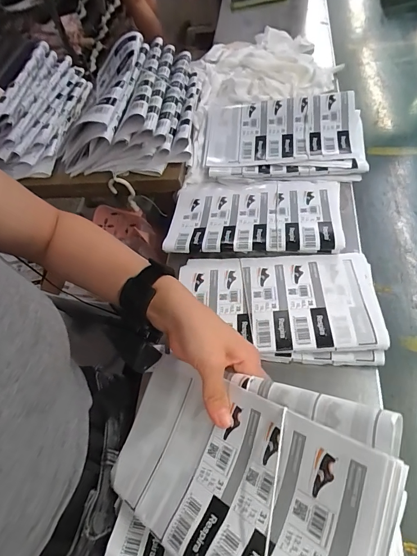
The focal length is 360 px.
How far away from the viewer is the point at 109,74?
649 millimetres

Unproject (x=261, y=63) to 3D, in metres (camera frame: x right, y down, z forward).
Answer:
(0.101, -0.413, 0.689)

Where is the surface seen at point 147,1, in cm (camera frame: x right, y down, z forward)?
(-30.1, -136.3, 176.2)

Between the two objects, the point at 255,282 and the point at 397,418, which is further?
the point at 255,282

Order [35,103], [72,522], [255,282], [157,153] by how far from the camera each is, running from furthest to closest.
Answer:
[35,103], [157,153], [255,282], [72,522]

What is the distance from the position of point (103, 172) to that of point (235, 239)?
0.877ft

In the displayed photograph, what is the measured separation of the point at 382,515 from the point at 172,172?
19.97 inches

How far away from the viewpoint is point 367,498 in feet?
0.702

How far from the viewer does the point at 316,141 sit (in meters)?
0.582

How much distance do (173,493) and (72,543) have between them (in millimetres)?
105

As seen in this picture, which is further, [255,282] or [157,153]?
[157,153]

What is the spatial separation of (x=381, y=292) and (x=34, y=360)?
413mm

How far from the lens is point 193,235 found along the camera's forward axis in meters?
0.510

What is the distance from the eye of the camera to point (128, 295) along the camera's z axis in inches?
14.44

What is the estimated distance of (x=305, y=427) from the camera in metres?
0.252

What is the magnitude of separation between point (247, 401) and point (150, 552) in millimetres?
168

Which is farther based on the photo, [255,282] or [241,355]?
[255,282]

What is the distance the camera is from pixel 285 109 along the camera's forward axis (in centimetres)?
60.8

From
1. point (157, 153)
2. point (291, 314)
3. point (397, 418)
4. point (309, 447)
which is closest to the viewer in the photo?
point (397, 418)

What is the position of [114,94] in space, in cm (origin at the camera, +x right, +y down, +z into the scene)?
(-14.4, -28.4, 55.0)

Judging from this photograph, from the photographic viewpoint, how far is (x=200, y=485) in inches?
11.53

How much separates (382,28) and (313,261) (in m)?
0.753

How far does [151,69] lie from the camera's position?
58.9 cm
